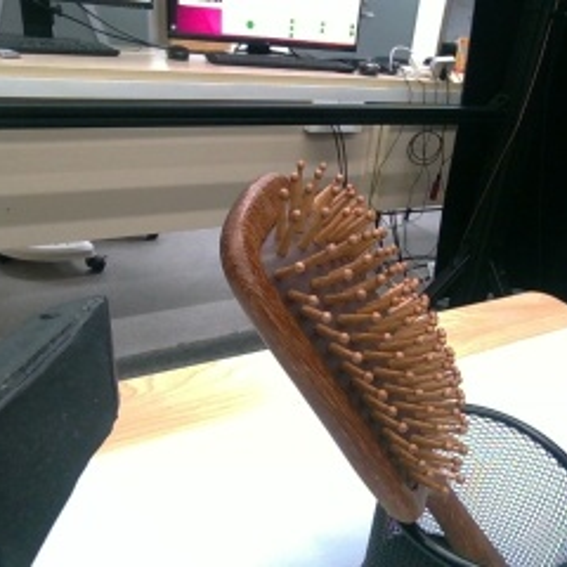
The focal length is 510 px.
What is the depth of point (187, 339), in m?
1.506
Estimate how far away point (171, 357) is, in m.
1.420
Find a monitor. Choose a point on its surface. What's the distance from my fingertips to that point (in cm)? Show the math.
Where the fingertips would meet: pixel (345, 317), depth ≈ 11.4 cm
Monitor: pixel (315, 24), depth ≈ 160.4 cm
Forward = object depth - fingertip depth = 160.4 - 11.4 = 149.0 cm
Right of the fingertips ≈ 3.3 cm
Down from the fingertips ≈ -81.9 cm
Distance = sqrt(forward^2 + right^2 + down^2) = sqrt(149.0^2 + 3.3^2 + (-81.9)^2) = 170.1 cm
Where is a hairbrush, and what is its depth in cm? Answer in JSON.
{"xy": [331, 301], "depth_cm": 14.8}
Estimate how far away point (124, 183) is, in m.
1.287
